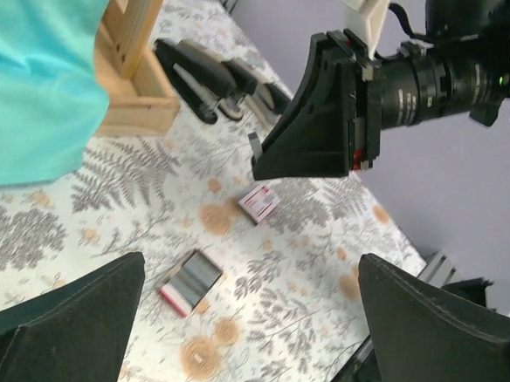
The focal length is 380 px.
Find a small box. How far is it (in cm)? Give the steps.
Location: (259, 202)
Endpoints: (251, 192), (269, 213)
Apparent span = sqrt((269 - 251)^2 + (213 - 192)^2) = 28 px
Real span: about 3.9 cm
Depth = focal length * real span / apparent span = 380 * 3.9 / 28 = 52.9 cm
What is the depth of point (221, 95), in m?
0.54
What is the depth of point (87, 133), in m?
0.39
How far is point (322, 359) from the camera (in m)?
0.44
